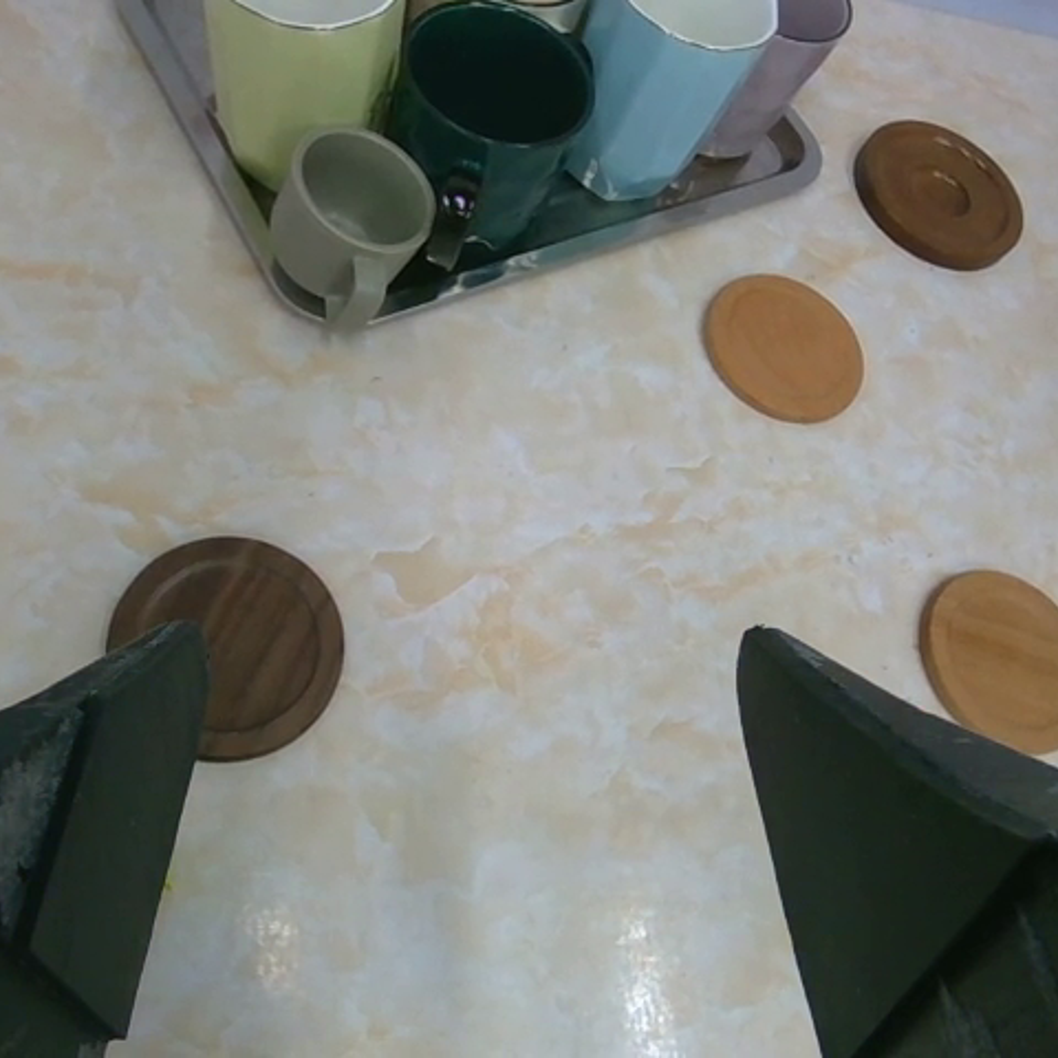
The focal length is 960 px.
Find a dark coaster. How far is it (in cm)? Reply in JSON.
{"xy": [225, 583], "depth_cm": 38.0}
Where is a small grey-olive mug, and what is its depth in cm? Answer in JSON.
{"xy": [355, 203], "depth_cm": 43.4}
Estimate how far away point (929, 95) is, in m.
0.63
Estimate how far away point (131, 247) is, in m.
0.44
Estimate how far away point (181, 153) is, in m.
0.47
